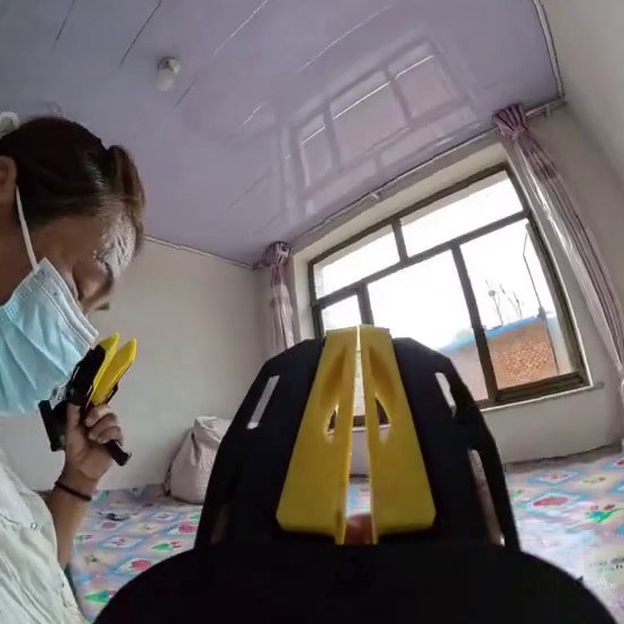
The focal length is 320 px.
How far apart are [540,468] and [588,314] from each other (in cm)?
104.4

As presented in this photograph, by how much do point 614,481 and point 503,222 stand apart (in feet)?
6.21

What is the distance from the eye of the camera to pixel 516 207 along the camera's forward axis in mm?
1985

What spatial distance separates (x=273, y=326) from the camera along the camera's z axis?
313.5 centimetres

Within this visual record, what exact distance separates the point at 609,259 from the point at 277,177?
248.0cm

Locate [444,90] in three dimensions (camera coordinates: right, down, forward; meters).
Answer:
(0.806, -1.481, 1.676)

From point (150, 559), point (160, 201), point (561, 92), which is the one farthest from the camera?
point (160, 201)

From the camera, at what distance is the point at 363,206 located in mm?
2753

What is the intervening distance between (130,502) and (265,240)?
8.955 ft

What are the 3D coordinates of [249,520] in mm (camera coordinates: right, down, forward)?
(-15, 44, 58)

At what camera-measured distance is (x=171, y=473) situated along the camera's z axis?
2.44m

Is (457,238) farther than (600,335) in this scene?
Yes

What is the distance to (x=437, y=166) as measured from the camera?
7.462 ft

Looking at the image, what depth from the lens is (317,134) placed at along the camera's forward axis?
6.674ft

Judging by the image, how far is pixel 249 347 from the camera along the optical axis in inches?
131.29

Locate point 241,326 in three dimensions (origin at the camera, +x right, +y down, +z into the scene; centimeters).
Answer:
(-76.4, 14.8, 337.0)

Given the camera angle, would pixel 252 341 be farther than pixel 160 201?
Yes

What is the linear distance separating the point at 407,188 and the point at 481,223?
0.68 m

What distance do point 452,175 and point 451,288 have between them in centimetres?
94.0

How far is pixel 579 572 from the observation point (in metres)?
0.47

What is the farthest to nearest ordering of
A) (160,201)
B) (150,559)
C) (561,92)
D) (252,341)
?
1. (252,341)
2. (160,201)
3. (561,92)
4. (150,559)

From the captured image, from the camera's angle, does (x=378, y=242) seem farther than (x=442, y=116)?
Yes

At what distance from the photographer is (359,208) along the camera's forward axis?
2.78 meters
